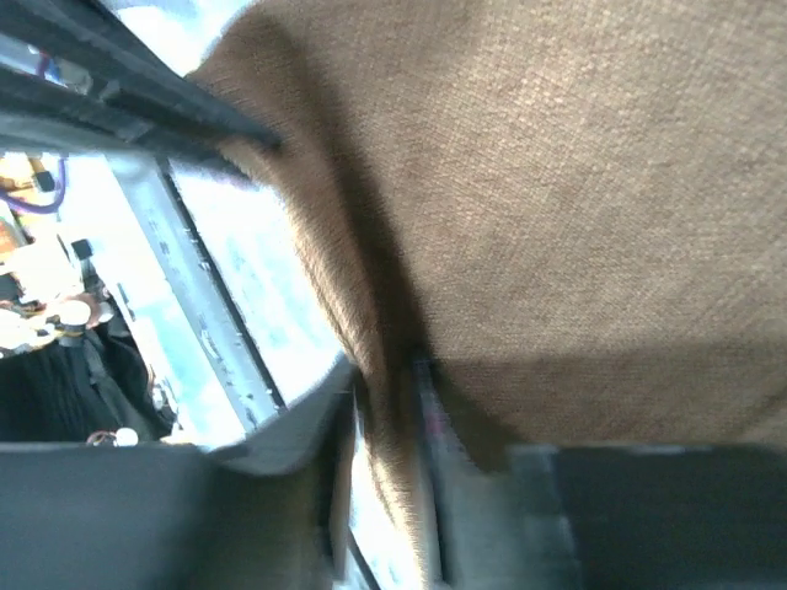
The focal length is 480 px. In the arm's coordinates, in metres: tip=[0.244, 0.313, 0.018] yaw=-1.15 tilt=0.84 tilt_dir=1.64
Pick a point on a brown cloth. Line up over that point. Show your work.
Brown cloth: at (531, 187)
Where the gripper would land: (407, 348)
Gap right in the image ≈ 0.036 m
Gap up in the image ≈ 0.066 m
Image right, in the arm's axes = (cos(yaw), sin(yaw)) = (cos(-1.15), sin(-1.15)) = (0.408, -0.913)
Image up, in the arm's axes = (-sin(yaw), cos(yaw)) = (0.913, 0.408)
Move = gap right × image right + gap up × image up = 0.036 × (0.408, -0.913) + 0.066 × (0.913, 0.408) = (0.075, -0.006) m
Target = tip + move = (0.244, 0.313) + (0.075, -0.006) = (0.319, 0.307) m
Distance to move = √(0.075² + (-0.006)²) = 0.075 m
Already lined up (within 0.02 m)? 0.075 ≥ 0.02, so no
